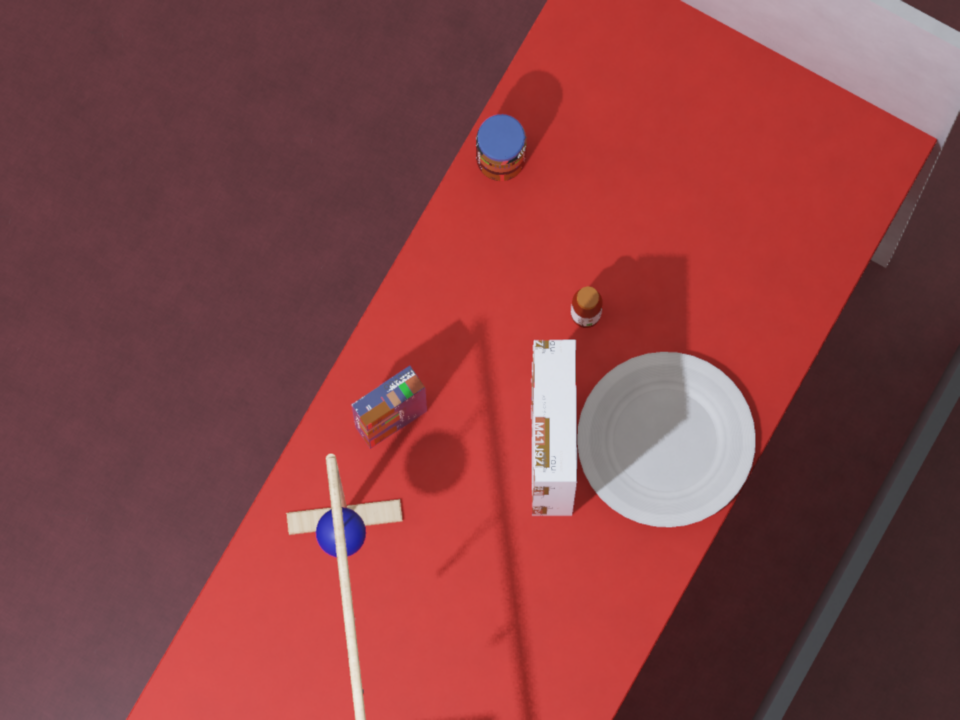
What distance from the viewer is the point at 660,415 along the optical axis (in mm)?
5305

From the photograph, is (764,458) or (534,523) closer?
(534,523)

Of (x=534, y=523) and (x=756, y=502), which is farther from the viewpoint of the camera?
(x=756, y=502)

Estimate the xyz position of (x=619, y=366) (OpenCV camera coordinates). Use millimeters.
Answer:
(197, 9, 5306)

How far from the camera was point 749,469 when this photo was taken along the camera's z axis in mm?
5276

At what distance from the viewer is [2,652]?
19.837 feet

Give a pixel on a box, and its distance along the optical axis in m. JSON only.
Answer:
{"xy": [553, 427], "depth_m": 5.019}

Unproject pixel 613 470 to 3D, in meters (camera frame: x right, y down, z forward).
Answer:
(0.188, 0.156, 5.285)

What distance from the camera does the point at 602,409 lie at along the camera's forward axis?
17.384 feet

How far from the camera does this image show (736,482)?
17.302 feet

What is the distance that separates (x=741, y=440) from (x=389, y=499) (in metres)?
0.50

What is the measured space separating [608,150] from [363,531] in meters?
0.78

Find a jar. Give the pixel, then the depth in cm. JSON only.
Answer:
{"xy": [501, 147], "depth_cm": 526.5}

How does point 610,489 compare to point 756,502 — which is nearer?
point 610,489

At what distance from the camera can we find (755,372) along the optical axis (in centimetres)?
532.1

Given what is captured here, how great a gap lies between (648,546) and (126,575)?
1140 millimetres

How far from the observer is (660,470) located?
5.29 metres

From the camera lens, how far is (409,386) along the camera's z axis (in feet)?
16.86

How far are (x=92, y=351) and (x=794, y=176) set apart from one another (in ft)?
4.43
